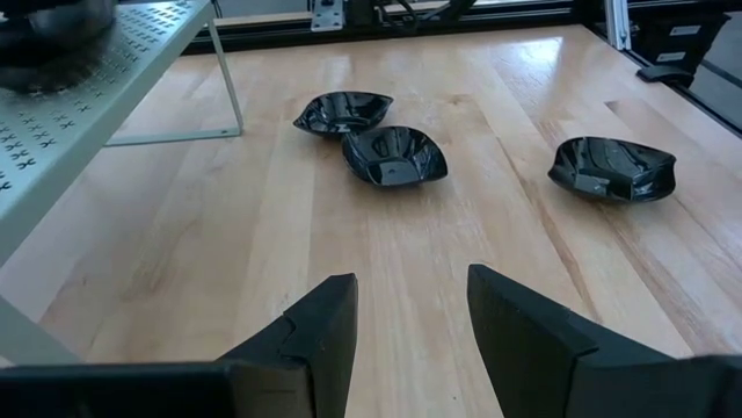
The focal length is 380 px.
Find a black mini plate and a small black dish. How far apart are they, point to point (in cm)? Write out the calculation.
Black mini plate: at (343, 112), depth ≈ 39.8 cm
Small black dish: at (615, 170), depth ≈ 30.1 cm
Difference in the image plane ≈ 23.8 cm
Depth difference = 39.8 - 30.1 = 9.7 cm
Total distance = sqrt(difference in the image plane^2 + depth difference^2) = sqrt(23.8^2 + 9.7^2) = 25.7 cm
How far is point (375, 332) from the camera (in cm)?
24.0
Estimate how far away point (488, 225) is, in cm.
30.1
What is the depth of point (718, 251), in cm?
27.1
